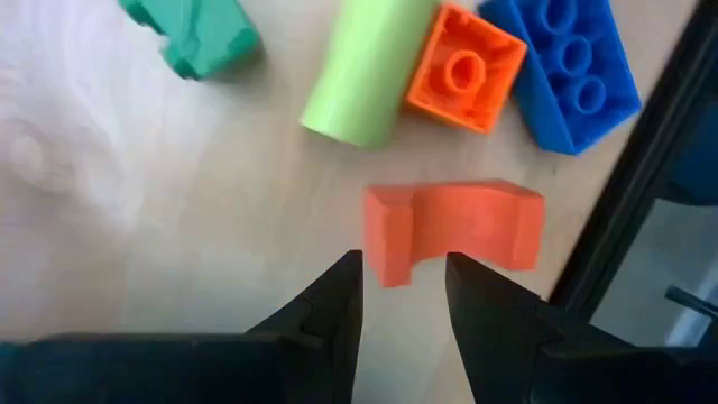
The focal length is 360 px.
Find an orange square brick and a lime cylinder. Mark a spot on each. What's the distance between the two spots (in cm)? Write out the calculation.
Orange square brick: pixel (472, 57), depth ≈ 11.5 cm
Lime cylinder: pixel (383, 26), depth ≈ 10.4 cm
Gap in the image plane ≈ 3.0 cm
Depth gap = 11.5 - 10.4 = 1.1 cm
Straight-line distance = sqrt(gap in the image plane^2 + depth gap^2) = sqrt(3.0^2 + 1.1^2) = 3.2 cm
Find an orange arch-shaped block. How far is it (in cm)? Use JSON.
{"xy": [477, 219], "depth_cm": 13.5}
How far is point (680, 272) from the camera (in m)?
1.195
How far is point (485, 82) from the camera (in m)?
0.124
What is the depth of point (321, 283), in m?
0.082
